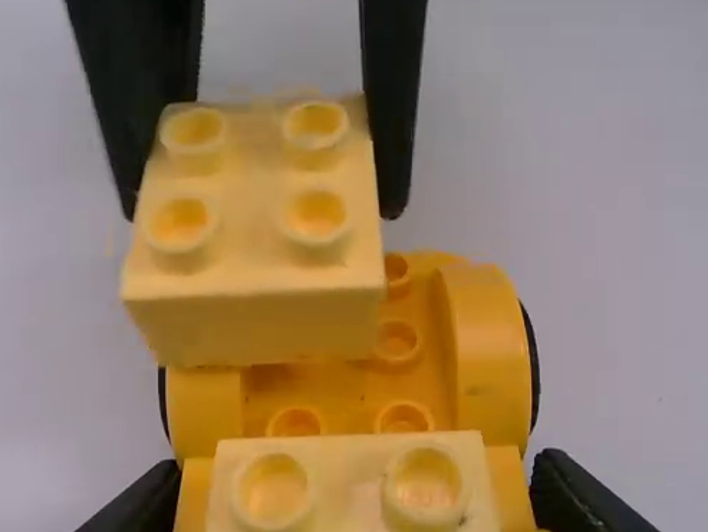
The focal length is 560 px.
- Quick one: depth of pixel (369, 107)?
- 8.1 centimetres
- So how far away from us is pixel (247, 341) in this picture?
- 7.4 centimetres
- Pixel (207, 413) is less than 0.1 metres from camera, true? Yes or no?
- yes
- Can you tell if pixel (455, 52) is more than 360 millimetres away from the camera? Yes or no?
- no
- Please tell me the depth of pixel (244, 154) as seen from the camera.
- 7.8 centimetres
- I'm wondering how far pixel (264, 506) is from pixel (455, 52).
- 17.7 centimetres
